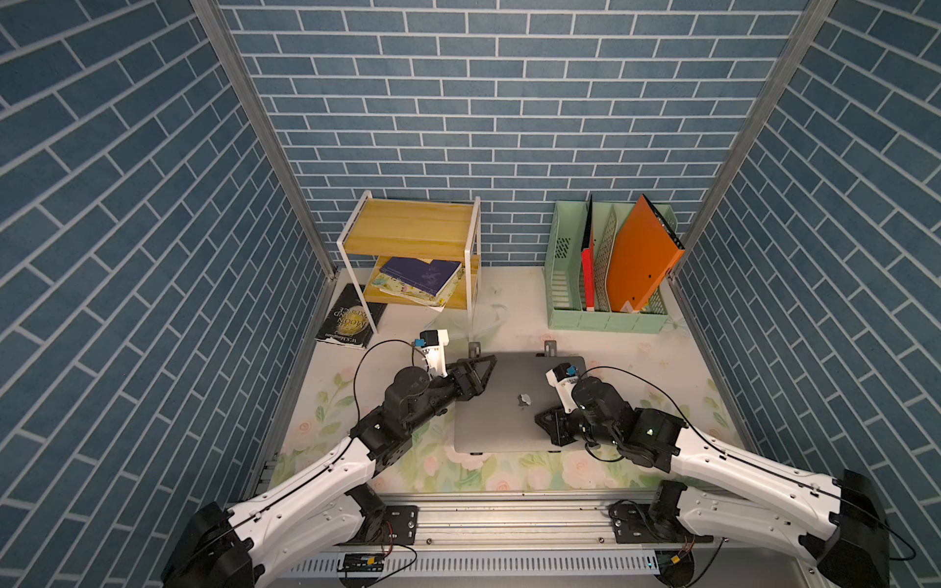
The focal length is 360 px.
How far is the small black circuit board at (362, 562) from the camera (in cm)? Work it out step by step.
Endpoints: (342, 562), (383, 562)
Actual size ≈ 8.4 cm
Size in the image = 383 - 342 = 41 px
Distance from the camera = focal length · actual size / size in the image = 360 · 8.4 / 41 = 73.8 cm
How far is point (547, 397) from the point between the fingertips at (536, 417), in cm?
9.3
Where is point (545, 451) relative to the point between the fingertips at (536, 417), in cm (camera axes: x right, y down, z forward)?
3.1, 10.5, 7.5
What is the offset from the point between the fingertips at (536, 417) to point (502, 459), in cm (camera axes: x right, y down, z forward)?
-7.2, 12.0, 6.8
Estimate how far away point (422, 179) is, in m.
1.005
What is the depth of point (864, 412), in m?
0.641
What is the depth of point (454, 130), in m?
0.904
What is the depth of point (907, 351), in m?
0.575
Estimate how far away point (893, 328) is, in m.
0.592
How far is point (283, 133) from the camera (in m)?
0.911
